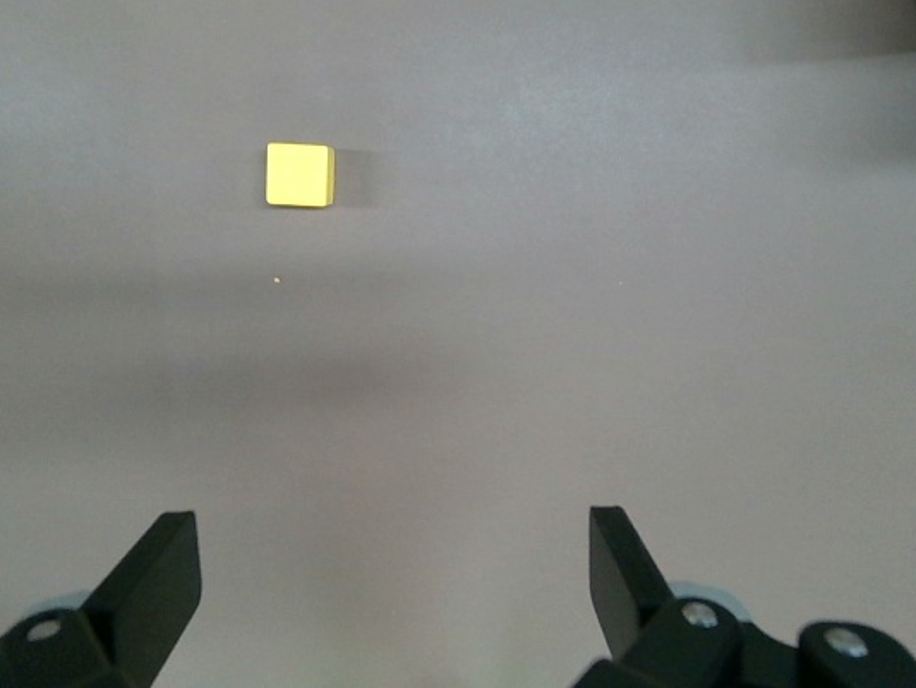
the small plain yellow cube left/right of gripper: Left
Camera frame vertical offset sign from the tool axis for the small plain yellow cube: Up
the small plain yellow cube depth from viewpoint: 54.1 cm
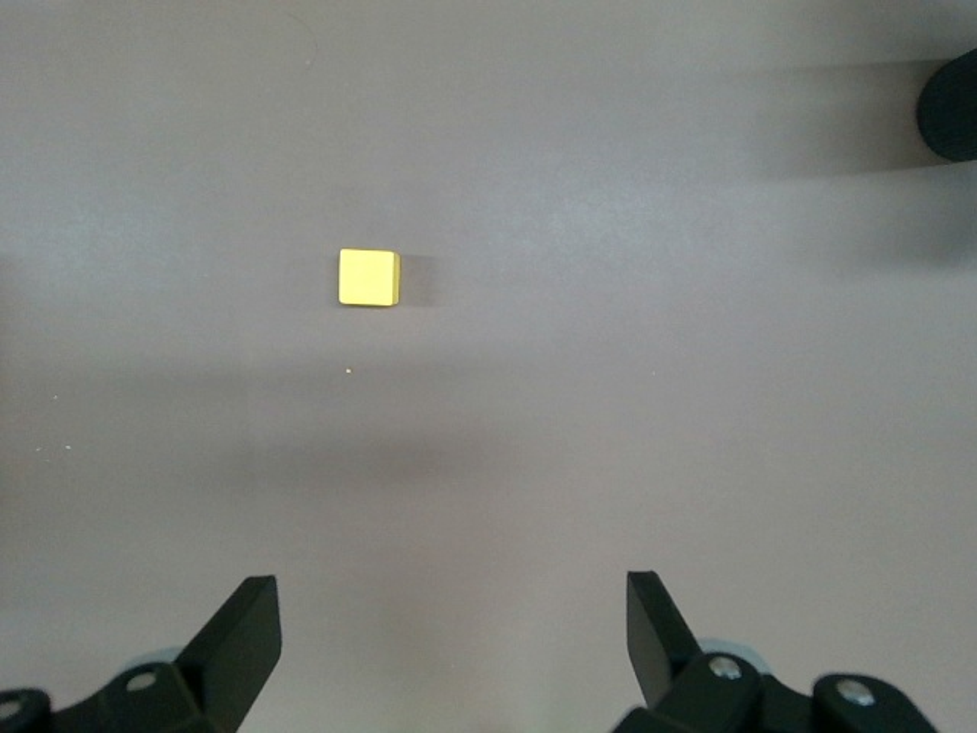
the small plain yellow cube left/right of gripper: Left
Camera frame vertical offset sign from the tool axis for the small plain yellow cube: Up
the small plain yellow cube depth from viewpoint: 54.2 cm
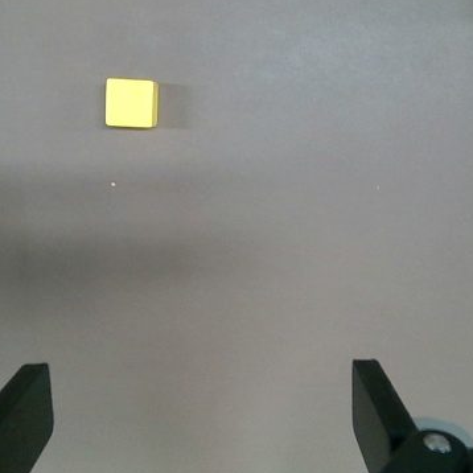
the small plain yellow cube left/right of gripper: Left
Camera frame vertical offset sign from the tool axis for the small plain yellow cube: Up
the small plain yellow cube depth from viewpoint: 53.9 cm
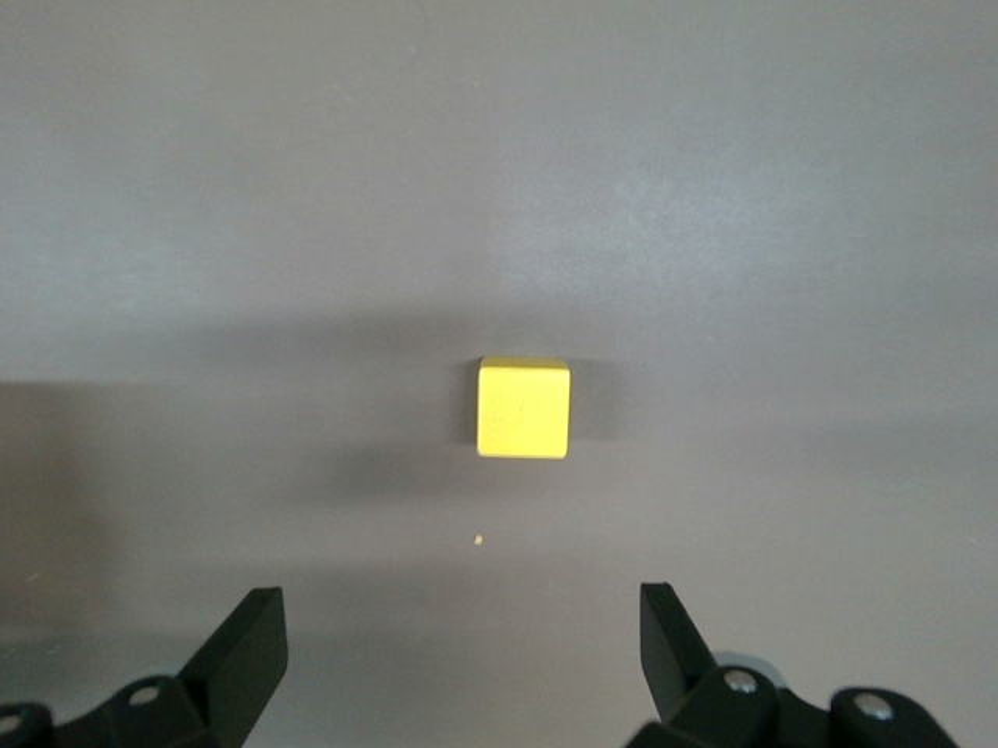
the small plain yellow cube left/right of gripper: Right
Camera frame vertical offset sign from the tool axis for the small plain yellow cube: Up
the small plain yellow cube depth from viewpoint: 32.0 cm
